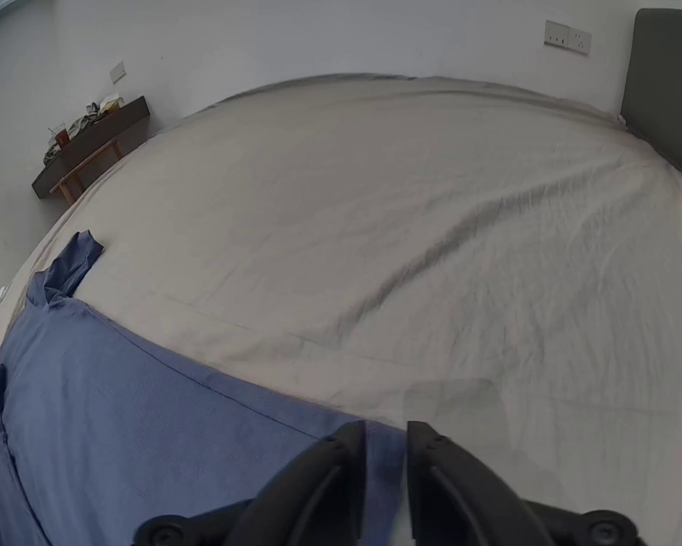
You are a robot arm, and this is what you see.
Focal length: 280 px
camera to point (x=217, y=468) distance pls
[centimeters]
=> Approximately 11.4 cm
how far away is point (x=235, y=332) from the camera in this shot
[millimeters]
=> Approximately 176 mm
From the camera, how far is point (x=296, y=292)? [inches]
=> Approximately 7.5 in
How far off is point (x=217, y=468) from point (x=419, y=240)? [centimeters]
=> Approximately 19.9 cm
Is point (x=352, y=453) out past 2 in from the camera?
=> Yes
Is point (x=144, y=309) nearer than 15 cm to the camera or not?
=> No
